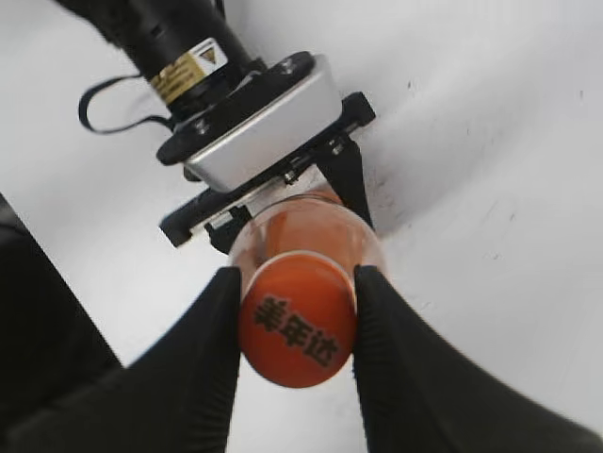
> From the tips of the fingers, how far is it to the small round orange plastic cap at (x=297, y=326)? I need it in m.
0.020 m.
